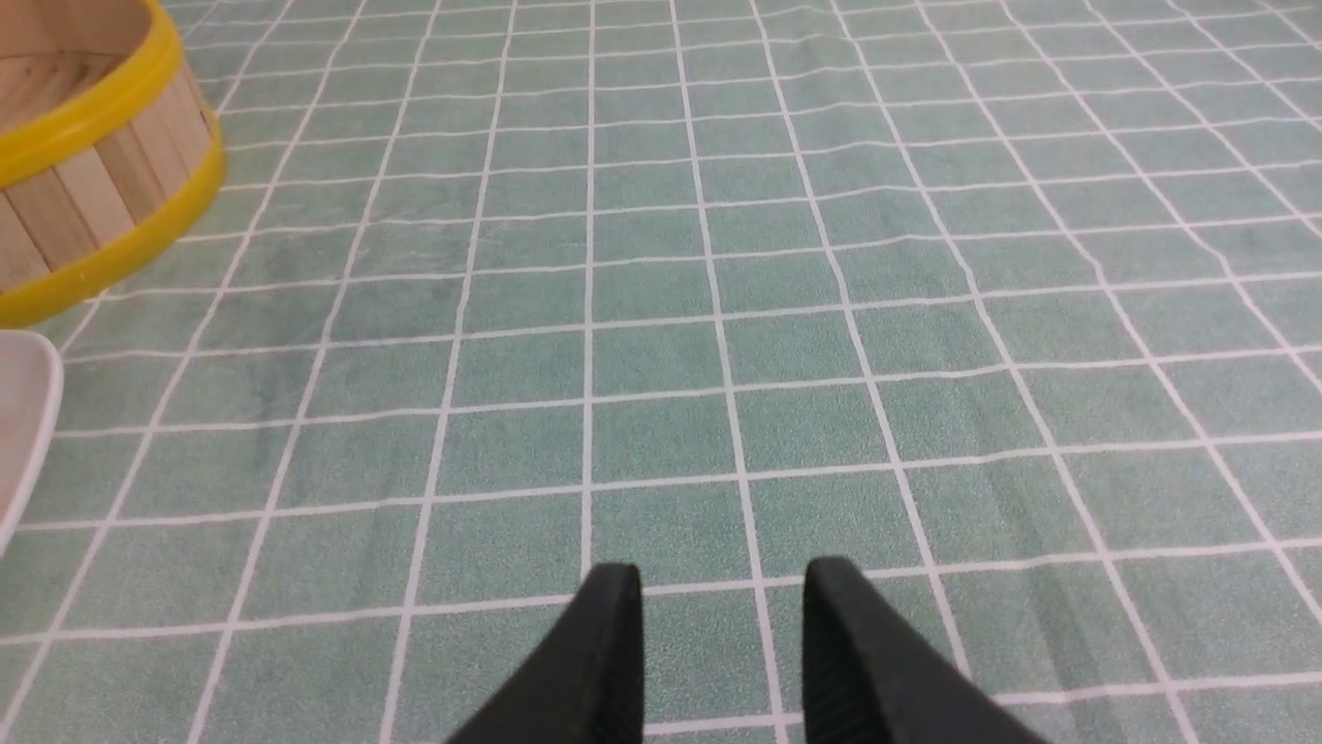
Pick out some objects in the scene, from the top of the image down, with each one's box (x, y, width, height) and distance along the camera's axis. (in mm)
- yellow wooden basket: [0, 0, 225, 328]; 362 mm
- white plate: [0, 330, 64, 226]; 308 mm

